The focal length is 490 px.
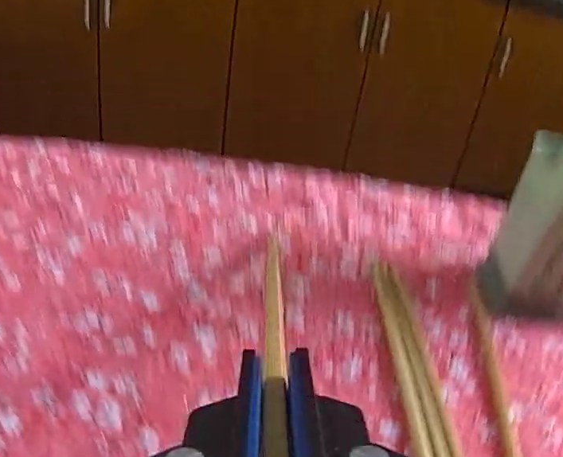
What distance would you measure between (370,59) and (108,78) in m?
0.753

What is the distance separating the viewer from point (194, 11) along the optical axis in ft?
3.983

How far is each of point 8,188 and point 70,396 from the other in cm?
19.5

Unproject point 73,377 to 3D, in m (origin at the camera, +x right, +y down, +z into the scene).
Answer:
(-0.103, 0.073, 0.219)

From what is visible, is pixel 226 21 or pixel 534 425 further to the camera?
pixel 226 21

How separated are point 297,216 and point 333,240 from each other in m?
0.034

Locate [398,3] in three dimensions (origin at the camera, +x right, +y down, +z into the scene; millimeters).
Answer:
(320, -616, 1213)

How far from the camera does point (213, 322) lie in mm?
263

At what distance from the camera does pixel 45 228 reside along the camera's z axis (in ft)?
0.991

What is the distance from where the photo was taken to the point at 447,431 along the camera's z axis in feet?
0.725

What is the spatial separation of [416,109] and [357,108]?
0.597 ft

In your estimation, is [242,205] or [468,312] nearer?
[468,312]

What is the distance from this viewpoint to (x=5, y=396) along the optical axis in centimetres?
20.1

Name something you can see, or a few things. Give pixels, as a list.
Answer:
- bamboo chopstick [273, 300]

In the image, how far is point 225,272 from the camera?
29.7 cm

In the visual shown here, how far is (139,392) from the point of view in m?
0.220

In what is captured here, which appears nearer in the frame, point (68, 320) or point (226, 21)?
point (68, 320)

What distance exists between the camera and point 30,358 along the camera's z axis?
222 mm
